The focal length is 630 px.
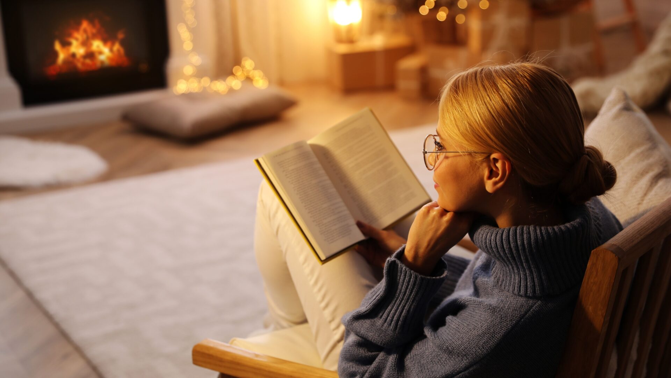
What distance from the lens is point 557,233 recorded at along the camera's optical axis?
2.77ft

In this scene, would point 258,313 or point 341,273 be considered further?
point 258,313

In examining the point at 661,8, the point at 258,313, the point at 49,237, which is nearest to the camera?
the point at 258,313

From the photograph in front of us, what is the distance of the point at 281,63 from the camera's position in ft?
15.8

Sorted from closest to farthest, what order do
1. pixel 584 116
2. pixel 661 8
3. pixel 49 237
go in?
pixel 49 237
pixel 584 116
pixel 661 8

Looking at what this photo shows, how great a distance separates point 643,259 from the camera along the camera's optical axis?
2.83 ft

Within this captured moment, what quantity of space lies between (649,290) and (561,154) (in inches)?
11.2

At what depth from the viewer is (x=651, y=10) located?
5574 mm

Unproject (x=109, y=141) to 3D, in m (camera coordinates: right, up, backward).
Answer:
(-1.28, 0.27, -3.58)

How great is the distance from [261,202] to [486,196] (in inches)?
22.2

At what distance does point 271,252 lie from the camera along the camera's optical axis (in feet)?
4.34

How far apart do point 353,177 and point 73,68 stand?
10.3 feet

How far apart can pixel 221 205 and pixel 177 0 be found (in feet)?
6.25

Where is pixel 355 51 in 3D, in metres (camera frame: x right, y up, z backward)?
(0.14, 0.95, -4.37)

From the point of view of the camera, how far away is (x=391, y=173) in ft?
4.53

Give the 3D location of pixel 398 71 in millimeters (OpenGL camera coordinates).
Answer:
(429, 799, -4285)

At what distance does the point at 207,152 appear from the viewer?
342 centimetres

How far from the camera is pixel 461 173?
0.91 m

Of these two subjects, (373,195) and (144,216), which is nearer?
(373,195)

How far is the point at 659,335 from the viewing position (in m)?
1.05

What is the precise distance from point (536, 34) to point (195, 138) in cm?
218

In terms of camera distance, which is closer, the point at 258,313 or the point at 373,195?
the point at 373,195

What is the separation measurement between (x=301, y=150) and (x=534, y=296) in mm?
600
